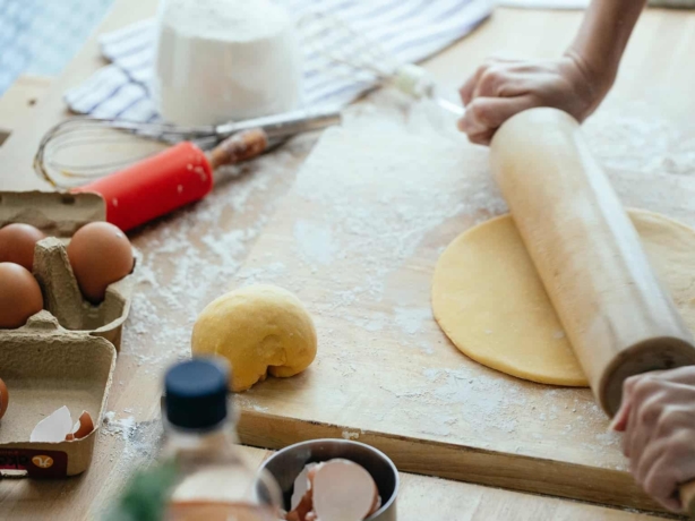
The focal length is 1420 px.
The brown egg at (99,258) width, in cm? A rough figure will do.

Roughly 4cm.

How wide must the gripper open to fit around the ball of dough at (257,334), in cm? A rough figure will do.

It measures about 8cm.

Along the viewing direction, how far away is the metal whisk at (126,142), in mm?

Looks like 1182mm.

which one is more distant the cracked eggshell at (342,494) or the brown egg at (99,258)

The brown egg.

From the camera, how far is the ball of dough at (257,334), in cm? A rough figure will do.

Roughly 88cm from the viewpoint.

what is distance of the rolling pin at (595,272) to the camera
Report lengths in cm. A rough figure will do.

I'd say 90cm.

